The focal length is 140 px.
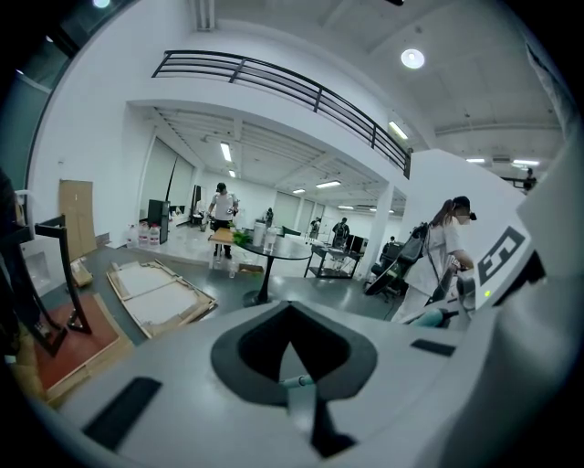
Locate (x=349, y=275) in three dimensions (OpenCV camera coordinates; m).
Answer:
(1.301, 0.957, 2.930)

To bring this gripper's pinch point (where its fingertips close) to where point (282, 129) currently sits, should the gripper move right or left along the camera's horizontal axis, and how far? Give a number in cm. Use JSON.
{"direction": "left", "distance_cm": 16.4}

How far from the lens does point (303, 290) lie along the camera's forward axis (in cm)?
196.8

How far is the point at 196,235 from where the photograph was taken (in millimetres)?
3946

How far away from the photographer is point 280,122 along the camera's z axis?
175.7 cm

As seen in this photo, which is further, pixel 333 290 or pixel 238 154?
pixel 238 154

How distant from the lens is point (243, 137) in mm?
2774

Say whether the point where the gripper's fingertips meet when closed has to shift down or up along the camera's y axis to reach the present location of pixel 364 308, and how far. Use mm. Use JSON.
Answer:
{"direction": "down", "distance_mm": 1047}

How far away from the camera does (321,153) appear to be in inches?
116.22

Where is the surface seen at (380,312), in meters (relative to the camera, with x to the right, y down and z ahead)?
(1.306, 1.165, 1.673)

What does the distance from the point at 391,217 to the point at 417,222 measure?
8.618 ft

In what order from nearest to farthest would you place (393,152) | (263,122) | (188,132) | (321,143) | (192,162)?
(263,122) → (321,143) → (188,132) → (393,152) → (192,162)

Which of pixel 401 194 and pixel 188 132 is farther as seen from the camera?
pixel 401 194

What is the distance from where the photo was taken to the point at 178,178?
379.7 cm

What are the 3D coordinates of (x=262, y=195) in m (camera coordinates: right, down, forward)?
(-1.241, -1.617, 5.589)

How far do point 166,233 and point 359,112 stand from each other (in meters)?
5.396

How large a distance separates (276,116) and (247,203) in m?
4.214

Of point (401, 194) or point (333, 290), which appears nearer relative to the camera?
point (333, 290)

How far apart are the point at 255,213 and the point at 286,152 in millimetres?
3115

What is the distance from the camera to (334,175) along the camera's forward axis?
13.715 ft

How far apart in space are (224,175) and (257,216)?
2.279 metres

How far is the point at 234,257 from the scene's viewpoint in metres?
3.155

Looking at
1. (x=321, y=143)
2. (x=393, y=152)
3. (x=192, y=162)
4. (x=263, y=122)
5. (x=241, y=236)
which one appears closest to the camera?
(x=241, y=236)

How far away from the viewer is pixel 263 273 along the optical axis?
2.180 metres

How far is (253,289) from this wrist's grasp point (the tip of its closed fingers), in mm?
1761

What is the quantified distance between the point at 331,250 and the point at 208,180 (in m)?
5.723

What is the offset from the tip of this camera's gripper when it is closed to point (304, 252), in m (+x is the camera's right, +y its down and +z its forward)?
(0.106, 0.122, 1.139)
